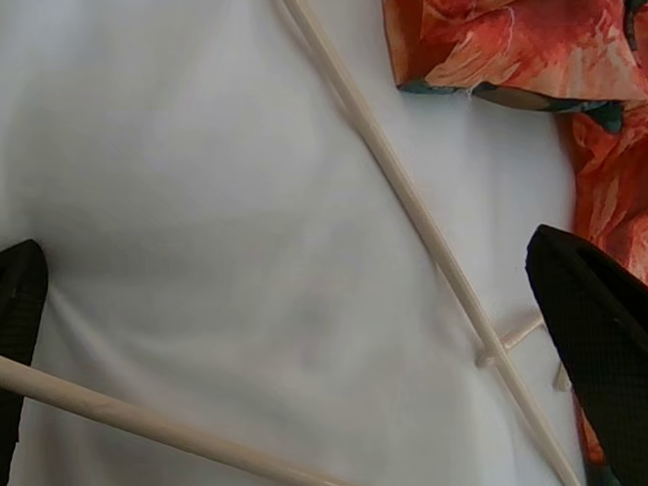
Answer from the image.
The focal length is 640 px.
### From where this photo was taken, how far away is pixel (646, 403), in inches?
3.6 in or so.

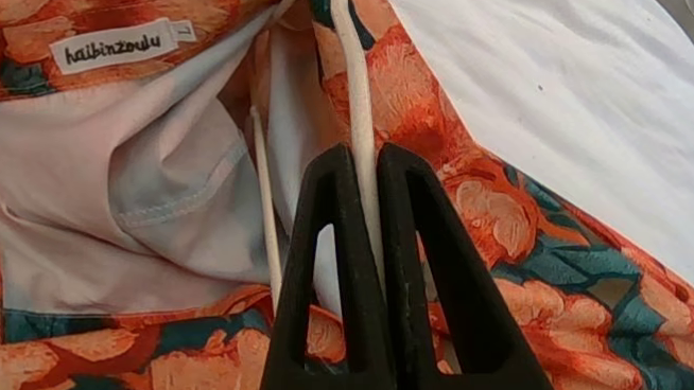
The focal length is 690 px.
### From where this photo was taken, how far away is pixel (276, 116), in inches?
11.5 in or so.

